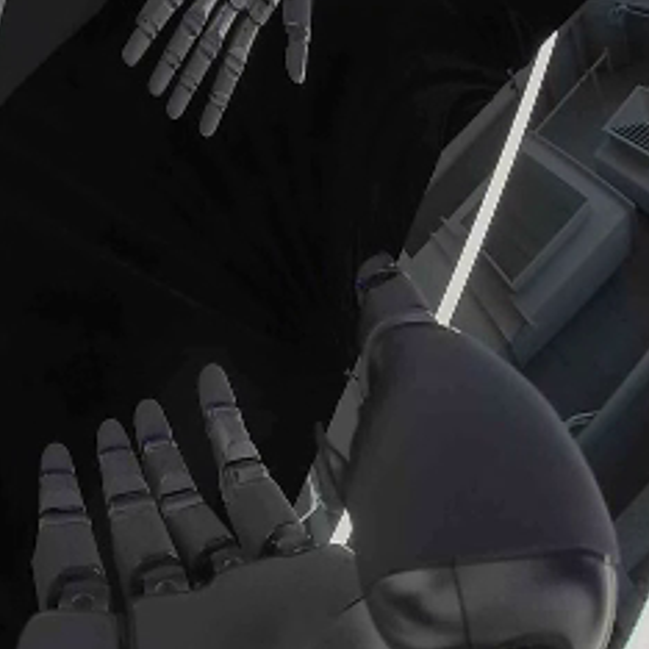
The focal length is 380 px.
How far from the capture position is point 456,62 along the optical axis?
112.2 cm

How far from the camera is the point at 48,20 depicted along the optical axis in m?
0.365

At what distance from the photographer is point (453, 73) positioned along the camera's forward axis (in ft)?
3.718

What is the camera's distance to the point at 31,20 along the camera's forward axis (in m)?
0.316

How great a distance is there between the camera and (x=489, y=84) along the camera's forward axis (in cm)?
125.0
